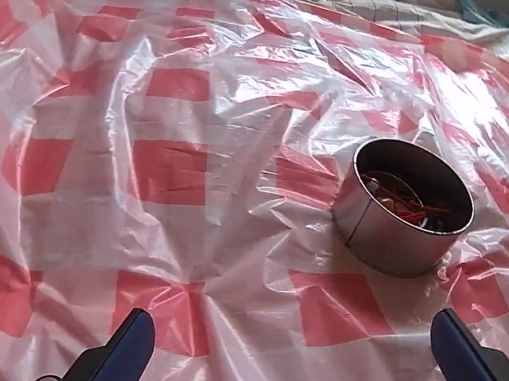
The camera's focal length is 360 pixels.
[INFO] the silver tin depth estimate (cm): 23
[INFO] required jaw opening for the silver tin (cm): 9
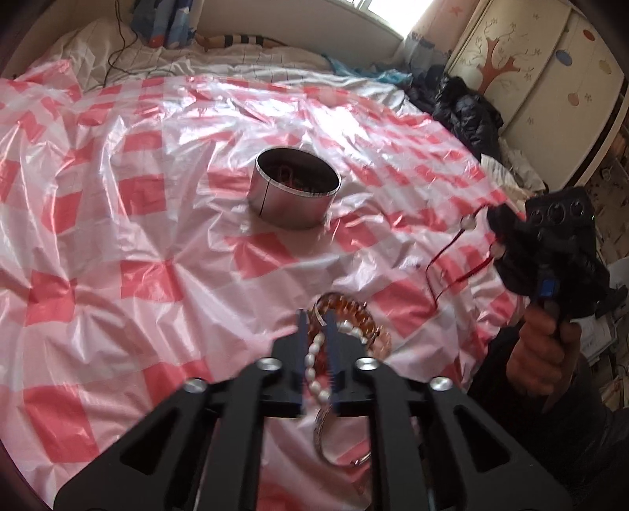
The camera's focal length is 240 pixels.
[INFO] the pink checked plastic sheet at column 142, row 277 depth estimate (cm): 17
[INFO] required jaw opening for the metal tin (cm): 9
